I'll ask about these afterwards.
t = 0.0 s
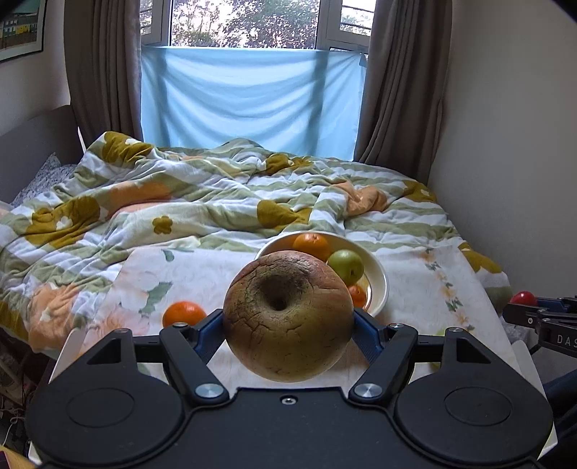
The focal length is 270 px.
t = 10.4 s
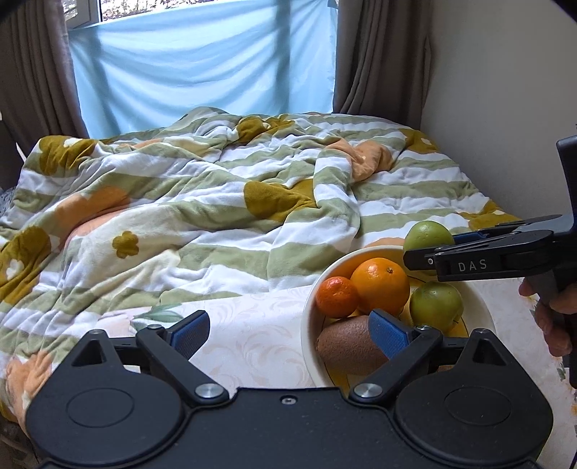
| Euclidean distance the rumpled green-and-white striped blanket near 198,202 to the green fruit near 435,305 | 0.542 m |
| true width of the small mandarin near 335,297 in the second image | 0.036 m |
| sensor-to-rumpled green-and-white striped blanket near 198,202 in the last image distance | 0.600 m |
